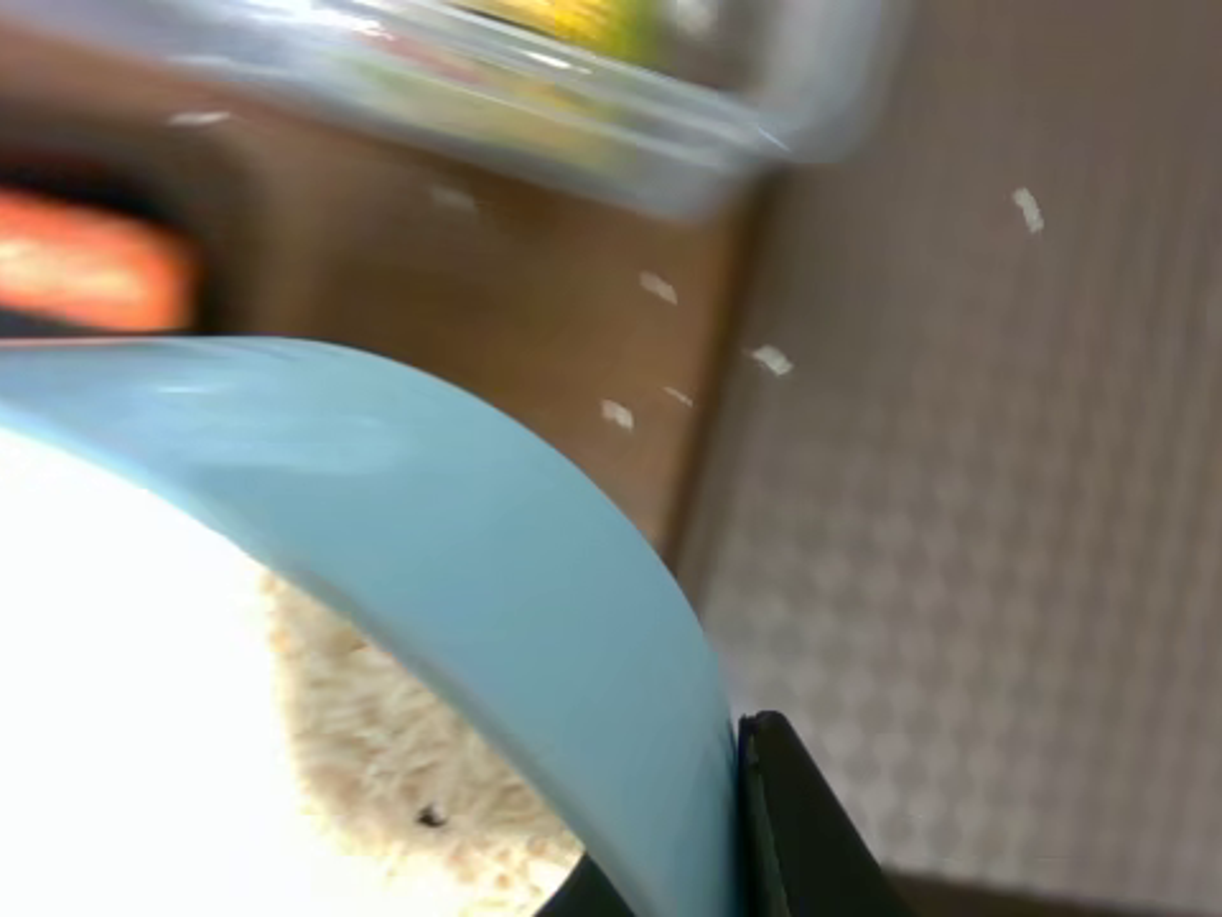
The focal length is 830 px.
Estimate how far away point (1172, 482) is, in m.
0.301
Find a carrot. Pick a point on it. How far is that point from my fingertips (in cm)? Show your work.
Where the fingertips would meet: at (715, 751), depth ≈ 9.5 cm
Carrot: at (52, 258), depth ≈ 20.0 cm
Ahead = object depth - fingertip depth = 20.0 - 9.5 = 10.5 cm
Right of the fingertips ≈ -16.3 cm
Down from the fingertips ≈ -8.3 cm
Straight-line distance = √(ahead² + right² + down²) = √(10.5² + (-16.3)² + (-8.3)²) = 21.1 cm
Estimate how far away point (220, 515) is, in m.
0.059
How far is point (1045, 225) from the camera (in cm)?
29.0
